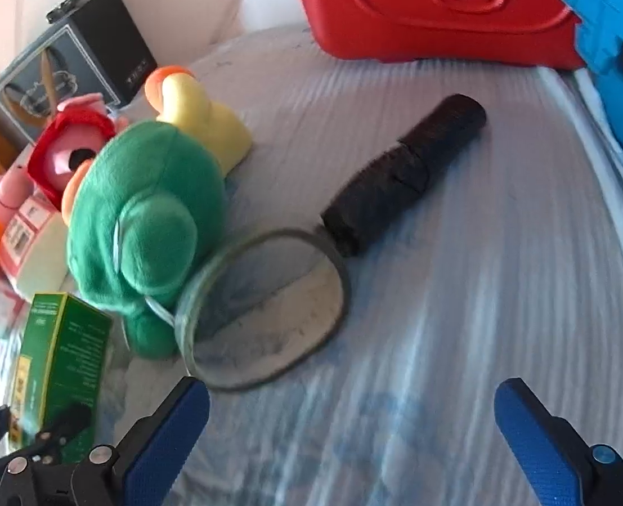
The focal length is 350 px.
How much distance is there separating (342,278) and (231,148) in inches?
5.24

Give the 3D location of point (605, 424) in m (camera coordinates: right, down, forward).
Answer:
(0.151, 0.088, 0.115)

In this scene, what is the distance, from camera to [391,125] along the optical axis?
25.1cm

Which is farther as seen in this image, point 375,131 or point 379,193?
point 375,131

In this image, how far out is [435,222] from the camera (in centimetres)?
20.1

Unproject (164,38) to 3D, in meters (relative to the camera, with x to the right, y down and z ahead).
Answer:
(-0.229, -0.323, 0.417)

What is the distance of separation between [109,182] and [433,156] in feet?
0.588

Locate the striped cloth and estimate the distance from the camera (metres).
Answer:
(471, 345), 0.160 metres

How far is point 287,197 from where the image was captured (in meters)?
0.241

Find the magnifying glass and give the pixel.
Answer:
[269,309]

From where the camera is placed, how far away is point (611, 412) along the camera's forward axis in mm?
117

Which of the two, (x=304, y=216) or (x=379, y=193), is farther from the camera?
(x=304, y=216)

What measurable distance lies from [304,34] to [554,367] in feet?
1.407

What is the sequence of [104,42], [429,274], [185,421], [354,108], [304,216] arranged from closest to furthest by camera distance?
1. [185,421]
2. [429,274]
3. [304,216]
4. [354,108]
5. [104,42]

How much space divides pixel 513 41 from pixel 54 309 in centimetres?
40.7

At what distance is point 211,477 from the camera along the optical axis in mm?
161

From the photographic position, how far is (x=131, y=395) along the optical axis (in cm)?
19.9

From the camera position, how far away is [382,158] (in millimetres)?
202

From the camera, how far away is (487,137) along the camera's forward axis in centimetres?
22.3
